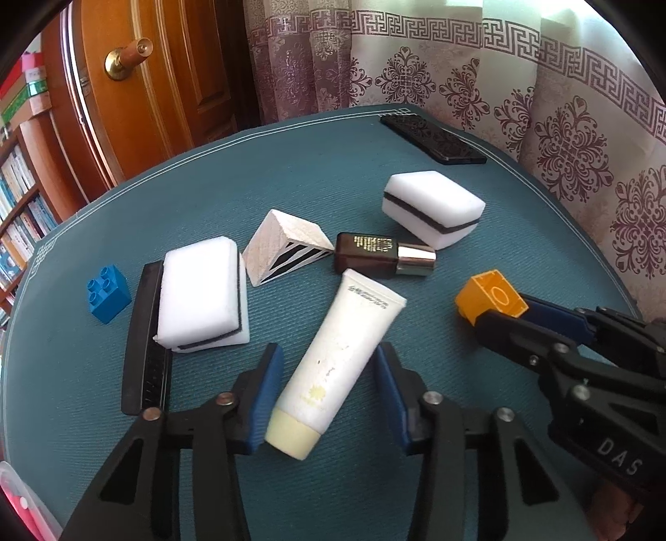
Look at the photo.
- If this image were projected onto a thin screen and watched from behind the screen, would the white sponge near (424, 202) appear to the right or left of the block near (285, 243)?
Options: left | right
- left
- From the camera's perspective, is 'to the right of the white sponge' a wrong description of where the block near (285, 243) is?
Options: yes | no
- yes
